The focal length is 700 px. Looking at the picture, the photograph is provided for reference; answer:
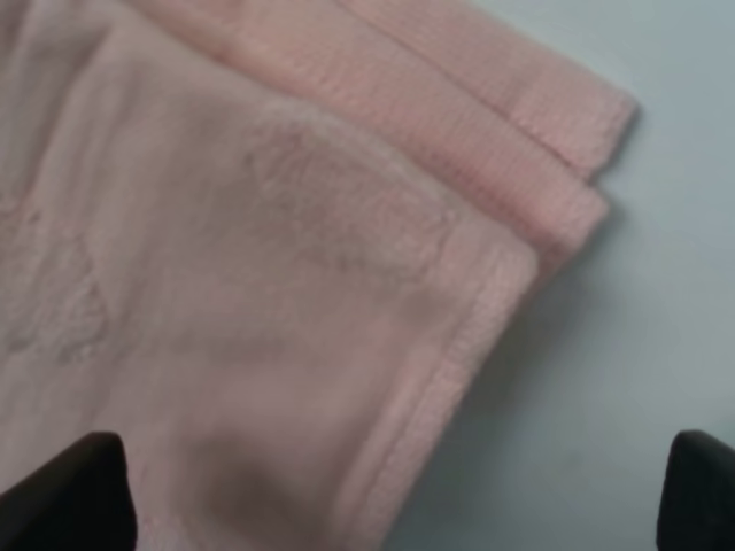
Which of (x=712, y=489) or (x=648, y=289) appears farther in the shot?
(x=648, y=289)

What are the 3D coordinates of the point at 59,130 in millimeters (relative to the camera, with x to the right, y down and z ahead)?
(-56, -26, 127)

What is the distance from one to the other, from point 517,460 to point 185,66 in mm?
105

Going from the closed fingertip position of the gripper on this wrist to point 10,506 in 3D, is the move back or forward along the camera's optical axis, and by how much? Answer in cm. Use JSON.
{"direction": "back", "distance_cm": 2.8}

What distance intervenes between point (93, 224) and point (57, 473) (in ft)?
0.15

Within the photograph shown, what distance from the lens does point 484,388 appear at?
0.15 m

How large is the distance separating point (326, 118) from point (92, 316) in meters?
0.06

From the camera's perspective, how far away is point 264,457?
13.7cm

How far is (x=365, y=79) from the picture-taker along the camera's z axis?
0.423 feet

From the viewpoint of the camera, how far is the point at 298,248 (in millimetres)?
125

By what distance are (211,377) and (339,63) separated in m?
0.06

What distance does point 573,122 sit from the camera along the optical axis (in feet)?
0.43

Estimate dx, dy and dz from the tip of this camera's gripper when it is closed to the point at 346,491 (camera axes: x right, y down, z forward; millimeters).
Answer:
(-7, 11, 14)

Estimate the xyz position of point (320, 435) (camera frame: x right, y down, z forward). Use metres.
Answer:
(-0.009, 0.030, 0.134)

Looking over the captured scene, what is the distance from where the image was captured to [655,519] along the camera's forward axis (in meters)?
0.16

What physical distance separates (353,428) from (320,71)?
0.07 metres

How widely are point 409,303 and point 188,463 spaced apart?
2.21 inches

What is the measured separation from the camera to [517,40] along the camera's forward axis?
5.08 inches

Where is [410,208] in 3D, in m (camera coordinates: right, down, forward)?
(0.007, -0.011, 0.114)

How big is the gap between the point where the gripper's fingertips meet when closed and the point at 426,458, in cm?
1.3

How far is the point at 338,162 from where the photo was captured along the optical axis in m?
0.12

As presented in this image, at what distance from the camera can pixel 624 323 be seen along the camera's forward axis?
0.14 m

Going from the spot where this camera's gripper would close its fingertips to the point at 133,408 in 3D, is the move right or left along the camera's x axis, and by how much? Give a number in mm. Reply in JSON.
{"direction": "left", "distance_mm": 49}
